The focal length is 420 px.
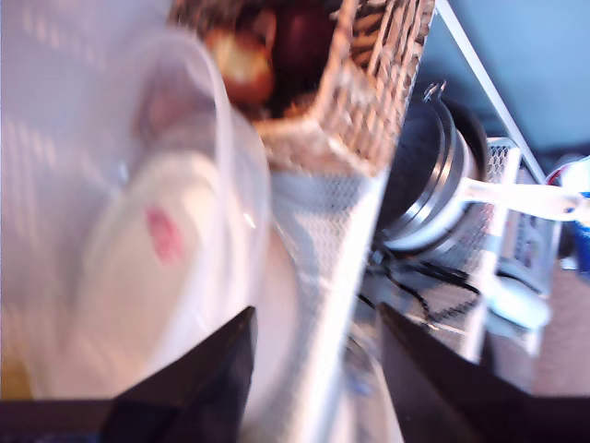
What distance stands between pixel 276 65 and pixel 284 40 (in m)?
0.024

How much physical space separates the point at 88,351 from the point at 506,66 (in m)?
0.623

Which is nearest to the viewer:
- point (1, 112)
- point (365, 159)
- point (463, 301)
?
point (365, 159)

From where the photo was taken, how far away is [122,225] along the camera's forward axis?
429 millimetres

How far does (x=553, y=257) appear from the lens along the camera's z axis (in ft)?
2.760

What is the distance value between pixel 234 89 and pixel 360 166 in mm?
166

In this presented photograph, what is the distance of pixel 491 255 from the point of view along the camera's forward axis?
62.0 cm

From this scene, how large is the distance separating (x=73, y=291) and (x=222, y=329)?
1.474 ft

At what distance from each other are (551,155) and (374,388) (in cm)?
56.7

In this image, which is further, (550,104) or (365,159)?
(550,104)

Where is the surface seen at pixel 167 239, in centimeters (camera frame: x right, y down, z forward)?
(-12.4, 0.8, 37.6)

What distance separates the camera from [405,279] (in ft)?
2.261

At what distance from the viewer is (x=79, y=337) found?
425mm

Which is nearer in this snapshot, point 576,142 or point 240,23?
point 240,23

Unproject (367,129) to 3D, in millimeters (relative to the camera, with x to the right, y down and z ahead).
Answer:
(50, -81, 334)

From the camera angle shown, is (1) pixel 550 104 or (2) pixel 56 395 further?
(1) pixel 550 104

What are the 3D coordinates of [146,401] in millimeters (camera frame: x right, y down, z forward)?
(-30, 32, 78)

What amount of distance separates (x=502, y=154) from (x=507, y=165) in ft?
0.072

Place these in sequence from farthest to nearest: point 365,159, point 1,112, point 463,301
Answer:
point 463,301 > point 1,112 > point 365,159

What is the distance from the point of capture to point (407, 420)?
4.17 inches

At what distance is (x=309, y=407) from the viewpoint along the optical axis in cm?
35.7

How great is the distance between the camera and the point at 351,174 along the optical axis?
1.237ft

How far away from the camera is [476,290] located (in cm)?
61.5
